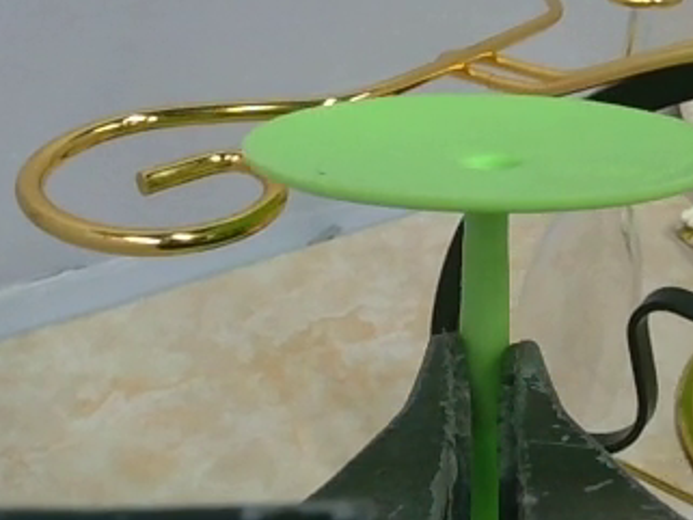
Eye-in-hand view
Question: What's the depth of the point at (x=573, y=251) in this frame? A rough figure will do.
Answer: 22 in

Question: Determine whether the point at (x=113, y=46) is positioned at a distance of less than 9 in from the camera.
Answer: no

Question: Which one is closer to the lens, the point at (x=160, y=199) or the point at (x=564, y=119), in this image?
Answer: the point at (x=564, y=119)

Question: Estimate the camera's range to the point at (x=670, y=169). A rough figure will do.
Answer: 5 in

